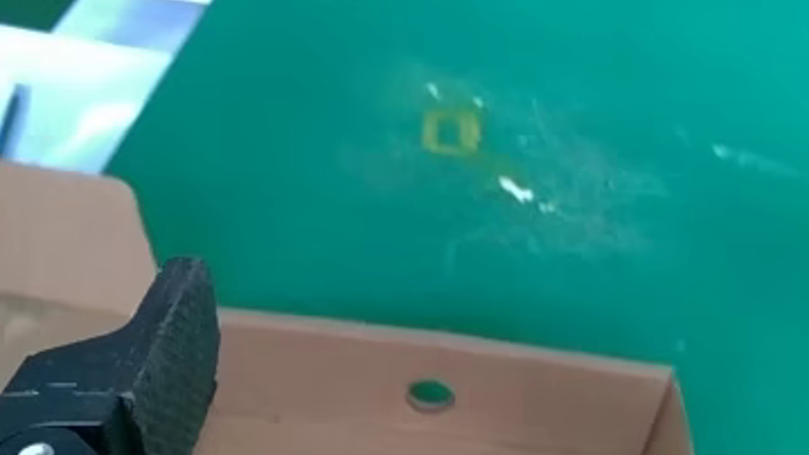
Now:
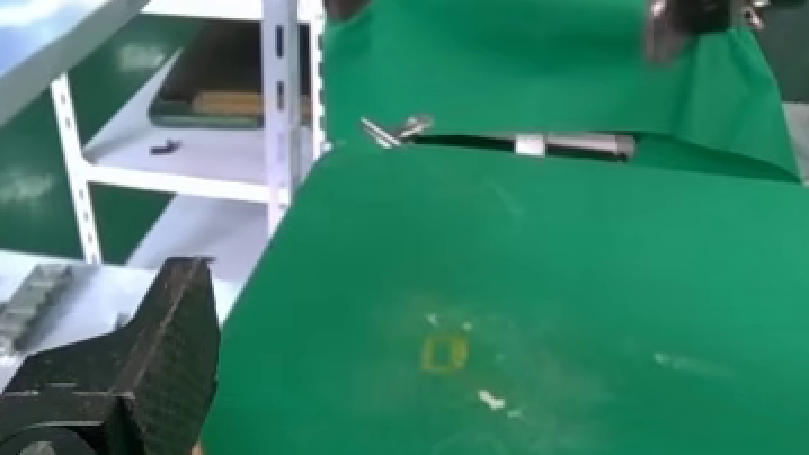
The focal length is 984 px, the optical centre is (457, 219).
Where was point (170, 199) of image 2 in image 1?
out of view
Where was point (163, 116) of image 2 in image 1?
out of view
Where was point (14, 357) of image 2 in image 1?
out of view
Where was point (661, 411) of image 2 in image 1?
[728, 213]
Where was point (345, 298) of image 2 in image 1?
[321, 58]
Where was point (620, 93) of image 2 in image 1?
out of view
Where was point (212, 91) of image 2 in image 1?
out of view
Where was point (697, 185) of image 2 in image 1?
out of view
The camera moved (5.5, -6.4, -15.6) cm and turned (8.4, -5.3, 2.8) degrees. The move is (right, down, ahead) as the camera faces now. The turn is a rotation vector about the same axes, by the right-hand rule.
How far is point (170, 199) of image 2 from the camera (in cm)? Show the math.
In image 1: out of view, so can't triangulate
Depth by eye ≈ 207.8 cm
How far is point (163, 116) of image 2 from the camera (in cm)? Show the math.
In image 1: out of view, so can't triangulate
Depth by eye ≈ 186.9 cm
